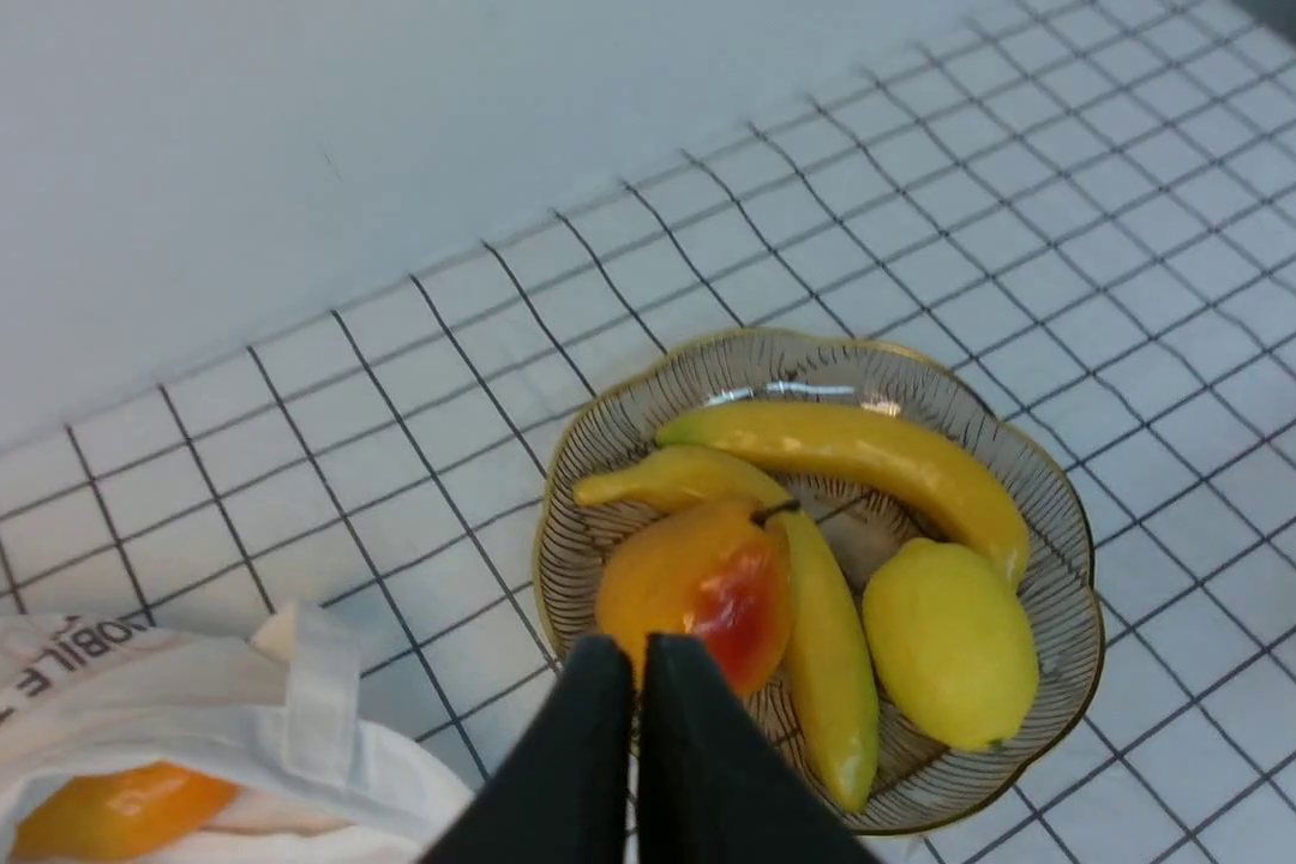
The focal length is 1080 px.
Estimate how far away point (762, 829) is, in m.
0.08
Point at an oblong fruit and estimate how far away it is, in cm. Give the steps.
Location: (849, 442)
Endpoints: (717, 405), (1028, 530)
Size in pixels = sqrt((1028 - 717)^2 + (530 - 405)^2) = 335 px
Actual size: about 15.6 cm
Distance from the camera = focal length * actual size / size in pixels = 1080 * 15.6 / 335 = 50.3 cm
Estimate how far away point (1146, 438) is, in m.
0.58
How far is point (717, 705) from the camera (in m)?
0.10
